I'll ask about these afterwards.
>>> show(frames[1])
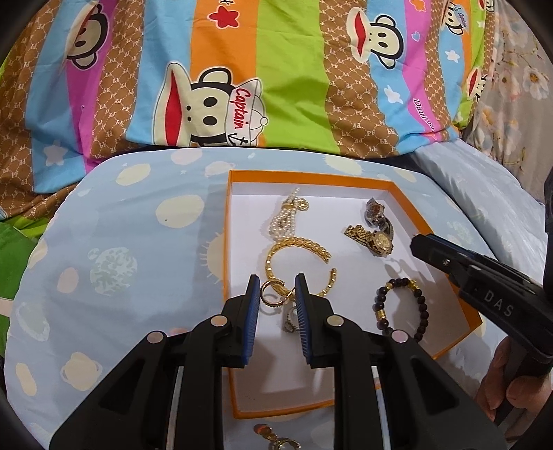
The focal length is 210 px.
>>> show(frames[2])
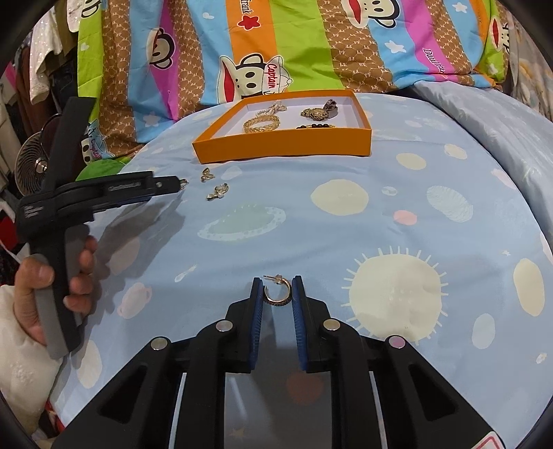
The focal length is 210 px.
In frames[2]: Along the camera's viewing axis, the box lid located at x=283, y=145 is 0.217 m out.
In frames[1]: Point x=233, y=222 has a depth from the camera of 0.199 m.
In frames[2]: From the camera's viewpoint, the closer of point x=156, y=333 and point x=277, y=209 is point x=156, y=333.
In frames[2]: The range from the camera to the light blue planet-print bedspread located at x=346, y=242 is 0.142 m.
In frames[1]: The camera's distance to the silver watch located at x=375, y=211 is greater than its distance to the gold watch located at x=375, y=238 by 0.034 m.
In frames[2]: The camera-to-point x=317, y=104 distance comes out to 0.342 m.
